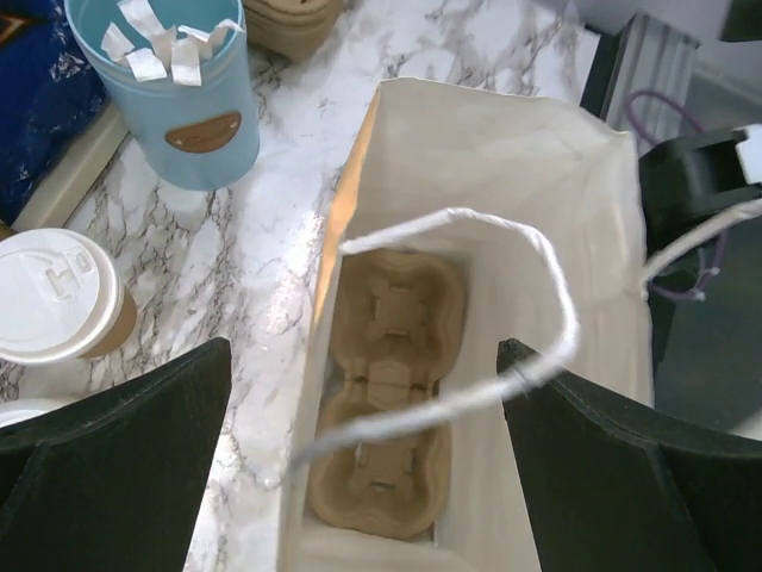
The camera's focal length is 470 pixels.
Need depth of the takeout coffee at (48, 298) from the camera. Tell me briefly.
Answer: Estimated at 11.4 inches.
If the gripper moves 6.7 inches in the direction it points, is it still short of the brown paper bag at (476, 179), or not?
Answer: No.
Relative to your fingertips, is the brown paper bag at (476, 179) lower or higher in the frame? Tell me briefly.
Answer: The brown paper bag at (476, 179) is higher in the frame.
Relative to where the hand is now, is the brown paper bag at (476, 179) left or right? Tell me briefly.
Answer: I'd say right.
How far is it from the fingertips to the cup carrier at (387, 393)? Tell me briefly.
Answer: Something like 8.9 inches.
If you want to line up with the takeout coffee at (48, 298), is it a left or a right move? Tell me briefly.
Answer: I'd say left.
